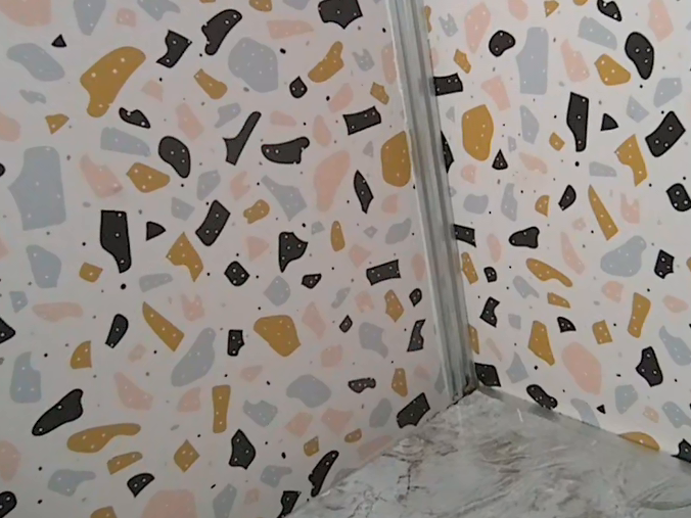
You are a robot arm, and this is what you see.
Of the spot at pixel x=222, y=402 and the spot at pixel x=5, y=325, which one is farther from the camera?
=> The spot at pixel x=222, y=402
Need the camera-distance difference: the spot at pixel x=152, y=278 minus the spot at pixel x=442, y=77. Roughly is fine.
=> -4 inches
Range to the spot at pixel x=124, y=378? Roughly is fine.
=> 29 inches
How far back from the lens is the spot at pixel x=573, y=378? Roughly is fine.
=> 32 inches
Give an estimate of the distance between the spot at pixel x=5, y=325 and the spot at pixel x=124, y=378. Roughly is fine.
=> 5 inches
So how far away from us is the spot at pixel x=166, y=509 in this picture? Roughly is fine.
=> 30 inches
